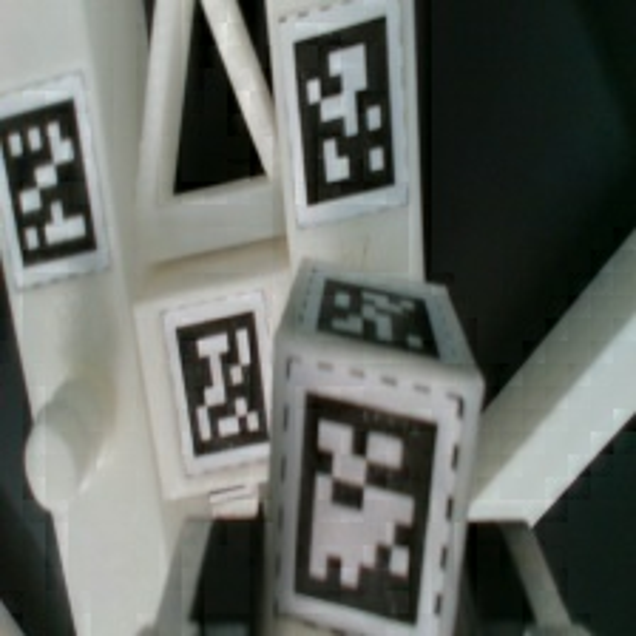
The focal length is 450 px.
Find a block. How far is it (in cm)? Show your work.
Location: (344, 83)
Edges: (285, 141), (415, 136)
Span in the image = sqrt((415 - 285)**2 + (141 - 136)**2) = 130 px
Physical span ~ 2.9 cm
Depth = focal length * physical span / span in the image = 450 * 2.9 / 130 = 10.0 cm
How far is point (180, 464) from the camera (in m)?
0.120
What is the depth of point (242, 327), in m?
0.112
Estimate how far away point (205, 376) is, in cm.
11.5
